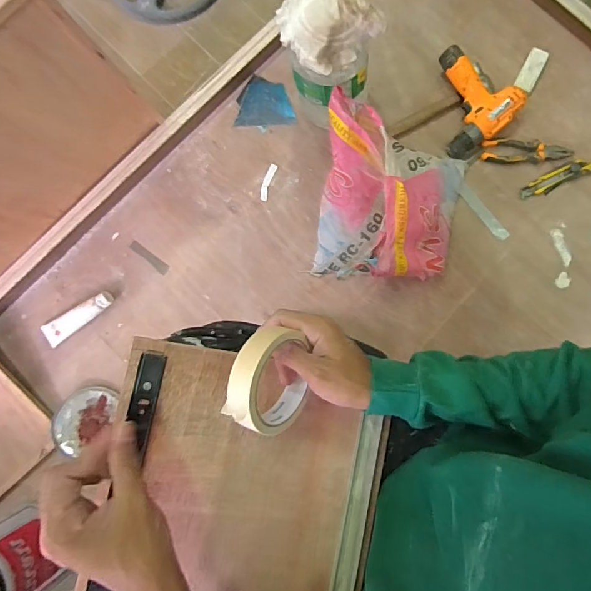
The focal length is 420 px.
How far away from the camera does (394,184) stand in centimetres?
73.6

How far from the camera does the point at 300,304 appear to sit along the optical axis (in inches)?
35.22

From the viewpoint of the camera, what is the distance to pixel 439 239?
82.7 centimetres

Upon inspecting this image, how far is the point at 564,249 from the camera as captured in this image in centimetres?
83.8

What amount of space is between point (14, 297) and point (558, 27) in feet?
4.179

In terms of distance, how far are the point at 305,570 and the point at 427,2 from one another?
1073 mm

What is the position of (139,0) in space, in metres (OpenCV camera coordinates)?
(-0.470, -0.908, 1.334)

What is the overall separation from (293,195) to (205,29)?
775mm

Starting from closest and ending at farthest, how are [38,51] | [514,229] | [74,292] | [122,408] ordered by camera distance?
[122,408] < [38,51] < [514,229] < [74,292]

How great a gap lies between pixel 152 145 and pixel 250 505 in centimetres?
76.3

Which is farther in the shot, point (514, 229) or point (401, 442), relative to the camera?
point (514, 229)

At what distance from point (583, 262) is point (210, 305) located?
0.798m

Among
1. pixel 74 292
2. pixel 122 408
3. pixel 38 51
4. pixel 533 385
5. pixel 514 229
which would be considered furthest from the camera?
pixel 74 292

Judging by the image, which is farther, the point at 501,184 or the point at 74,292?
the point at 74,292

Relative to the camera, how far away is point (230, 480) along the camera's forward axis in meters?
0.451

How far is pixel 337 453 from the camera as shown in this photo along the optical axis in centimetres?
46.7

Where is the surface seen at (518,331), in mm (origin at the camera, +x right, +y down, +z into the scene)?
(471, 75, 840)

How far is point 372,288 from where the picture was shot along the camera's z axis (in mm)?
876

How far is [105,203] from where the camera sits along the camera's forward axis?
0.955 m

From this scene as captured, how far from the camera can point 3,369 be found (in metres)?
0.907

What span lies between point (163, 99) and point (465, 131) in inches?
38.02

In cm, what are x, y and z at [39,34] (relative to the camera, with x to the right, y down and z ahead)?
(-33.4, -34.7, 59.1)

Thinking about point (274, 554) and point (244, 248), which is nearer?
point (274, 554)
